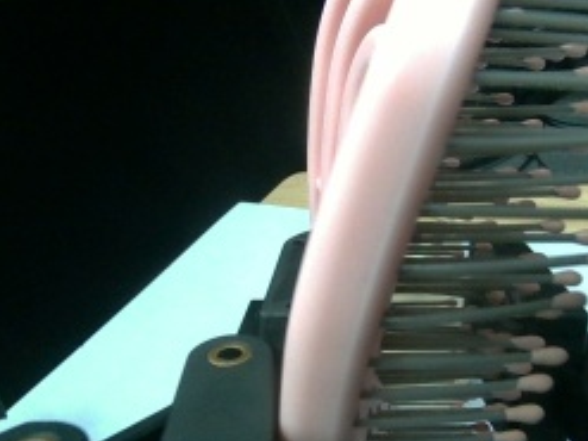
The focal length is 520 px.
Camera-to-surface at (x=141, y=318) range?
Approximately 554 mm.
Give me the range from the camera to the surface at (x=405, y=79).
Approximately 49 mm.
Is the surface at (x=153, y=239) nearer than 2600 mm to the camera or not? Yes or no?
Yes.
